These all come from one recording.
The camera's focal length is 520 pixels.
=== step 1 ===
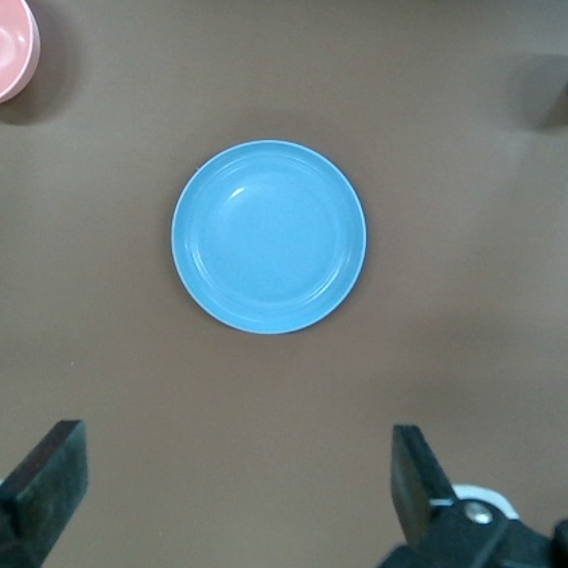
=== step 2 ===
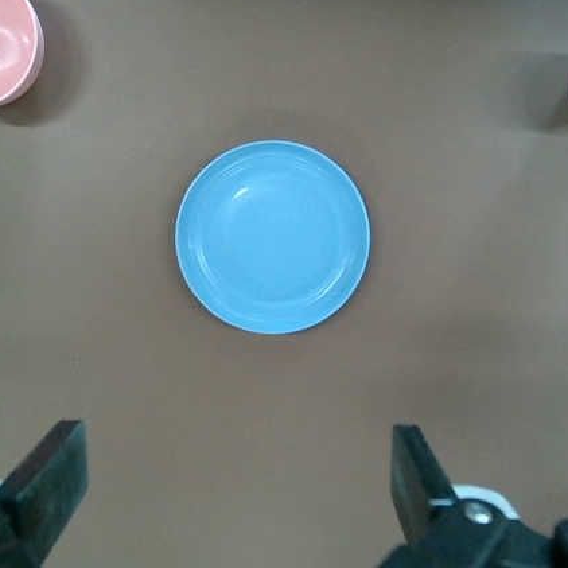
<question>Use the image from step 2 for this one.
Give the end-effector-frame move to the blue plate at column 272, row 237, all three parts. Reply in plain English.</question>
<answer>For the tool tip to get to the blue plate at column 272, row 237, move it 0.9 cm to the right, 2.4 cm up and 39.7 cm forward.</answer>
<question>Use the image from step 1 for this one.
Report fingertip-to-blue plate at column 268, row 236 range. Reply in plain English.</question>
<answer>From the end effector fingertips to the blue plate at column 268, row 236 it is 39.8 cm.</answer>
